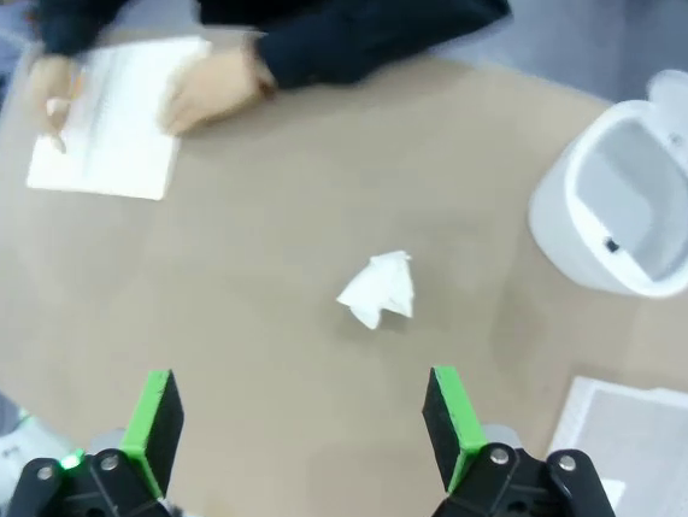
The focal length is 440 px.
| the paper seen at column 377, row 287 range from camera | 40.6 centimeters |
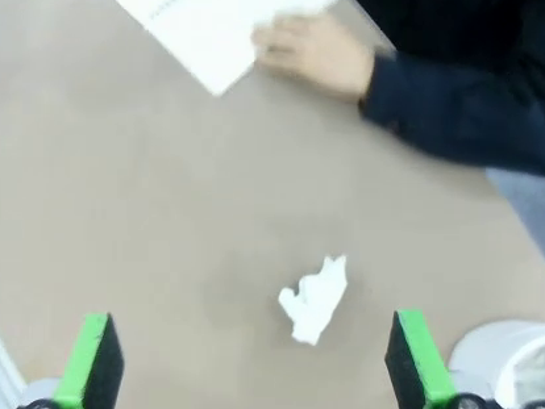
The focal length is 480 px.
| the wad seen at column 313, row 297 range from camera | 49.9 centimeters |
